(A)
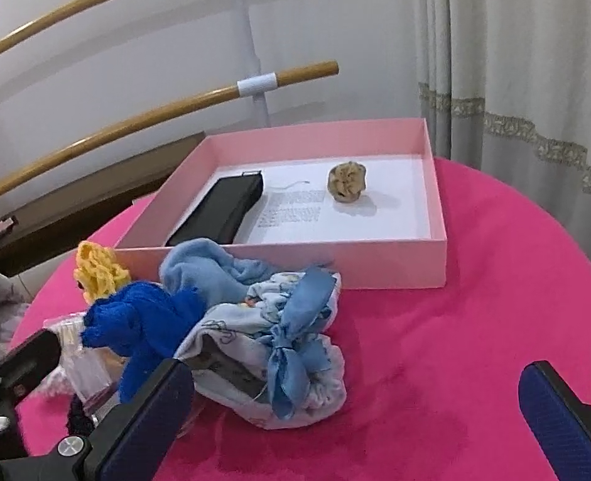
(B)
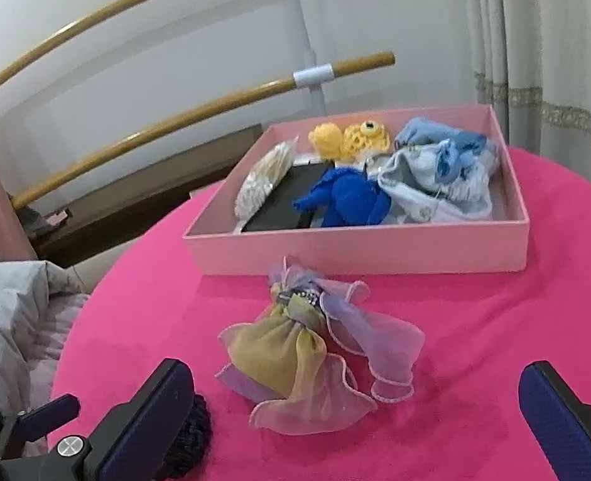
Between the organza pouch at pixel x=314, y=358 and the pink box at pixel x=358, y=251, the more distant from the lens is the pink box.
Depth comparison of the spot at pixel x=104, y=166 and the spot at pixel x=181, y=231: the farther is the spot at pixel x=104, y=166.
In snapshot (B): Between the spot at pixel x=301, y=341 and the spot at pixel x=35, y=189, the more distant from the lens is the spot at pixel x=35, y=189.
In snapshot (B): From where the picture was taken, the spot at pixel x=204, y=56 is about 1432 millimeters away.
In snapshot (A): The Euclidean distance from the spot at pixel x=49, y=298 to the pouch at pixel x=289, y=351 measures 345 millimeters.
